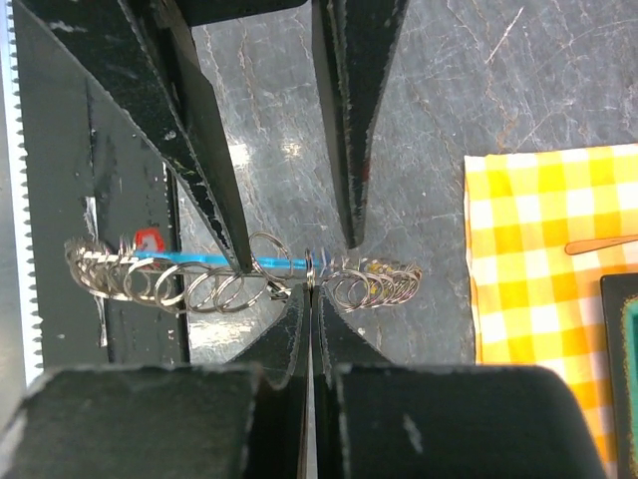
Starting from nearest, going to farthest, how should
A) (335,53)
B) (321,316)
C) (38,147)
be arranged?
(335,53), (321,316), (38,147)

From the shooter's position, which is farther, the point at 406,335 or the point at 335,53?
the point at 406,335

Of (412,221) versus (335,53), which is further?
(412,221)

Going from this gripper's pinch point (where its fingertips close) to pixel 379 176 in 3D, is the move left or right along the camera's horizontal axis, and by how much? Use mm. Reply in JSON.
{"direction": "right", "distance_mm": 58}

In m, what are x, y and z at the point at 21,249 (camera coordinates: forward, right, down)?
(0.322, -0.247, 0.008)

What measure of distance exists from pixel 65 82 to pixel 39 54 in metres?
0.031

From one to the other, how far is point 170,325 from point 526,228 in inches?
12.89

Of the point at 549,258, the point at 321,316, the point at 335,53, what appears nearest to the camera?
the point at 335,53

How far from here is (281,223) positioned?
34.2cm

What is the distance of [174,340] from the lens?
331 mm

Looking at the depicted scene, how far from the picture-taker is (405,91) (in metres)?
0.354

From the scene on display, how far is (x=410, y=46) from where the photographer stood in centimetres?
35.6

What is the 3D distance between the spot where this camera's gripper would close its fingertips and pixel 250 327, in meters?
0.204

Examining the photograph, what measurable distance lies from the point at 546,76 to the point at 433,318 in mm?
253

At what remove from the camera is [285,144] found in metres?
0.344

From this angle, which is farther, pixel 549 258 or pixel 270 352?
pixel 549 258

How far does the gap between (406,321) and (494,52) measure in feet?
0.867

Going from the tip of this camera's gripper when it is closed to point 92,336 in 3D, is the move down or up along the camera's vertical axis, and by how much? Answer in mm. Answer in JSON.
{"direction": "down", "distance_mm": 60}

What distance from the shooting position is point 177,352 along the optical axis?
0.331m

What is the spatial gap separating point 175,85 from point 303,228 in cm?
26.1

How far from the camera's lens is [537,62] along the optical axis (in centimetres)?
36.5

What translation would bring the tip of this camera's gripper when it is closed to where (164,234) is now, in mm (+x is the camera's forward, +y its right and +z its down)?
(184, -129, -26)

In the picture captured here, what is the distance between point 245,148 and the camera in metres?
0.341

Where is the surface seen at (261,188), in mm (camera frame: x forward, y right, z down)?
(341, -49, -46)

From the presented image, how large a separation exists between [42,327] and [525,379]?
1.251 ft

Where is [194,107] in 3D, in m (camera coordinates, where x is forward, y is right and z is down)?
(0.092, -0.029, -0.031)

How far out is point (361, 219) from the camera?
114 mm
